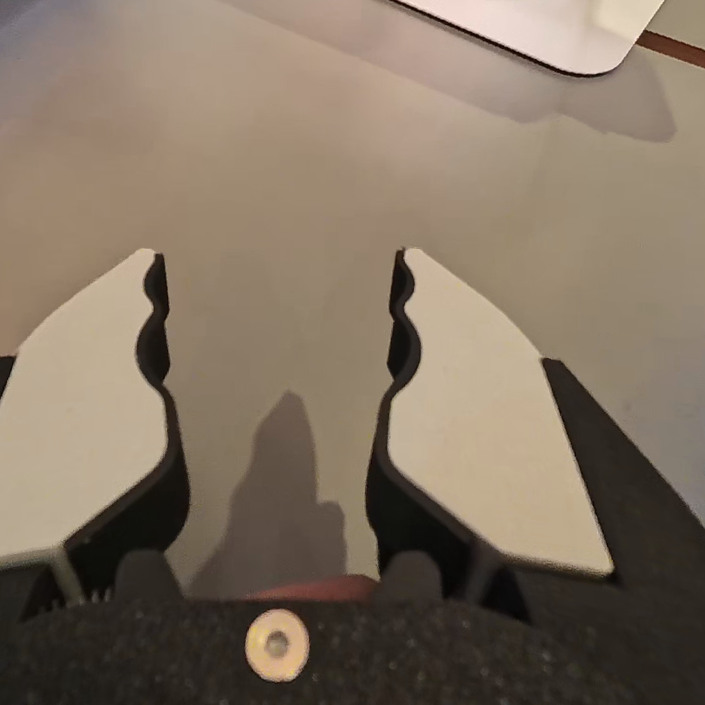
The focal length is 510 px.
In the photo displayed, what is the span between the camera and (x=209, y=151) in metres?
0.249

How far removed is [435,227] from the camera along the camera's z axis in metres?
0.248

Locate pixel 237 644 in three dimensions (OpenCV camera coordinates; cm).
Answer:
(-1.2, 2.8, 5.2)

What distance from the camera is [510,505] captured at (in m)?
0.073

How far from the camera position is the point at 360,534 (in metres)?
0.189

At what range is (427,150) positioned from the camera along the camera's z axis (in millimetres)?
269

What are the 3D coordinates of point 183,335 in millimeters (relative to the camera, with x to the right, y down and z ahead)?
(-73, -8, 207)

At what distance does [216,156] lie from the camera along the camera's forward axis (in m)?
0.248

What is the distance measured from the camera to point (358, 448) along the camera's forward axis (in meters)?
0.200

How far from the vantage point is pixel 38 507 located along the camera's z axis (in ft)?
0.208

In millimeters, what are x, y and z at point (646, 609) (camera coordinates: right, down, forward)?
(31, 27, 65)

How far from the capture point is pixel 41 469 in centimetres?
6.7
